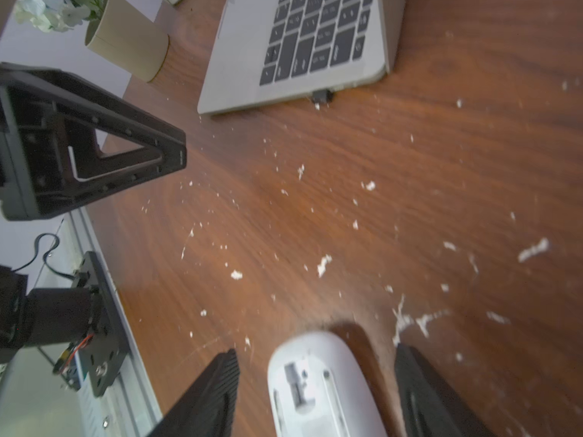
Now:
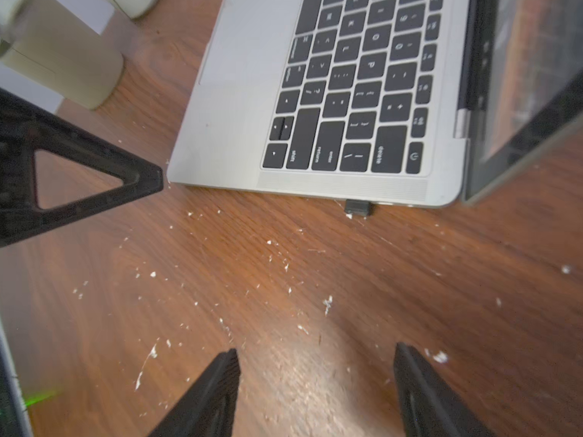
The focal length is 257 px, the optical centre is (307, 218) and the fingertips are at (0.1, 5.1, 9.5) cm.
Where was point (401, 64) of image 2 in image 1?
out of view
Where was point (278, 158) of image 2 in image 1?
[269, 76]
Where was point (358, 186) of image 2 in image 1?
[321, 80]
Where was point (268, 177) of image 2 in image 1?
[262, 91]
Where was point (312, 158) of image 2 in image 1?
[292, 69]
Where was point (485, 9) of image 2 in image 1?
out of view
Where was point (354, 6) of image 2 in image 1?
out of view
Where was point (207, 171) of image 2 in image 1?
[223, 99]
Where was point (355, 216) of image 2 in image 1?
[321, 106]
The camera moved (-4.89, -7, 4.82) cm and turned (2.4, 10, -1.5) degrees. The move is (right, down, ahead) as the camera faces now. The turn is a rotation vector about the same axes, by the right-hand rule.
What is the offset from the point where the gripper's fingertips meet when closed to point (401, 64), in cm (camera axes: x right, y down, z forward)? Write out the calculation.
Match in image 1: out of view, so can't triangulate
Depth: about 14.6 cm
Right of the camera: about 5.3 cm
Down from the camera: about -8.2 cm
From the fingertips = (right, down, depth) - fingertips = (5.3, -8.2, 14.6) - (0.1, 5.1, 9.5) = (5.2, -13.3, 5.1) cm
Would the fingertips close on that exact spot? no
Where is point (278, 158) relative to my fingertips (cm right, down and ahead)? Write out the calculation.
Match in image 1: (269, 76)
Lens distortion: small, but non-square pixels can throw off triangulation
Depth: about 17.0 cm
Right of the camera: about -1.9 cm
Down from the camera: about -3.7 cm
From the fingertips = (right, down, depth) - fingertips = (-1.9, -3.7, 17.0) - (0.1, 5.1, 9.5) = (-2.0, -8.8, 7.5) cm
Would the fingertips close on that exact spot? no
